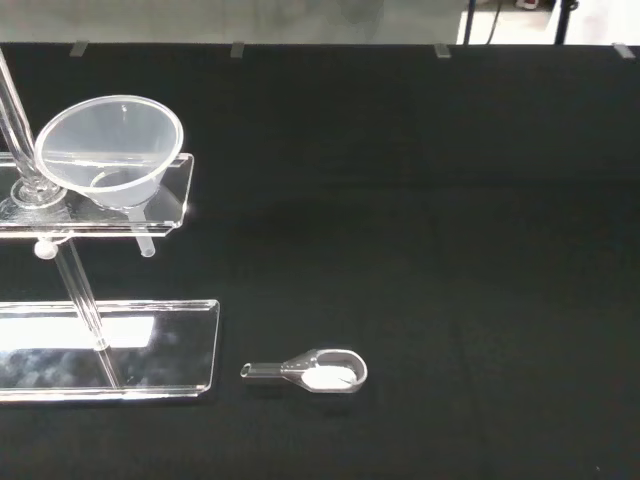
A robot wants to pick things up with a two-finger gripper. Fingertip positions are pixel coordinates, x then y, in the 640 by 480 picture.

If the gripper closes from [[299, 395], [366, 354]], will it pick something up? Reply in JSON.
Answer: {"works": false, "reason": "slips"}

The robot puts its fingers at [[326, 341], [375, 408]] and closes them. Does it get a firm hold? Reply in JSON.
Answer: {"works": true}

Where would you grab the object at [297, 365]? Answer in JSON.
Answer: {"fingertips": [[320, 402], [336, 335]]}

